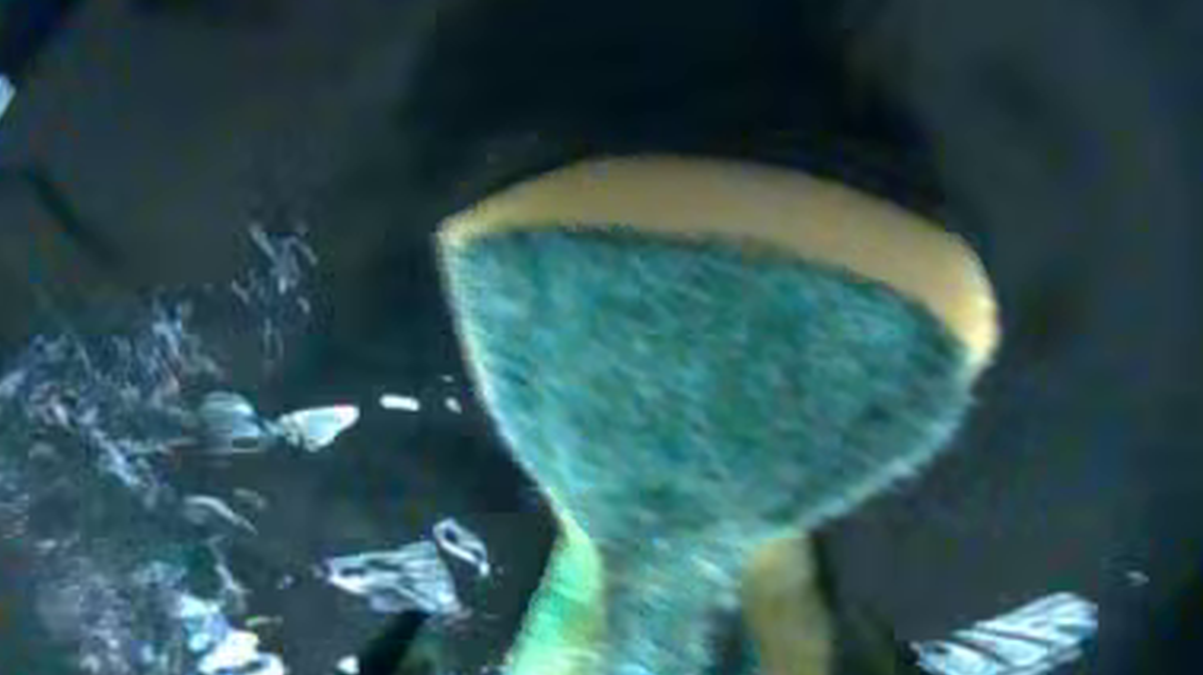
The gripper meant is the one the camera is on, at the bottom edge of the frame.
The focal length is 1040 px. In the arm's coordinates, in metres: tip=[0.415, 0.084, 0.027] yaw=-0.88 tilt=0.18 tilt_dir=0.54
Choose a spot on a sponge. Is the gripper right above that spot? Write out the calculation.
Sponge: pixel (704, 390)
Going straight down, the gripper lands at: (631, 651)
Error right in the image ≈ 0.005 m
Error up in the image ≈ 0.027 m
Image right, in the arm's axes = (cos(yaw), sin(yaw)) = (cos(-0.88), sin(-0.88)) = (0.637, -0.771)
Image up, in the arm's axes = (-sin(yaw), cos(yaw)) = (0.771, 0.637)
Move = error right × image right + error up × image up = 0.005 × (0.637, -0.771) + 0.027 × (0.771, 0.637) = (0.024, 0.013) m
Goal = tip + move = (0.415, 0.084) + (0.024, 0.013) = (0.439, 0.097) m
Distance to move = √(0.024² + 0.013²) = 0.027 m
Lined up (within 0.02 m)? 0.027 ≥ 0.02, so no
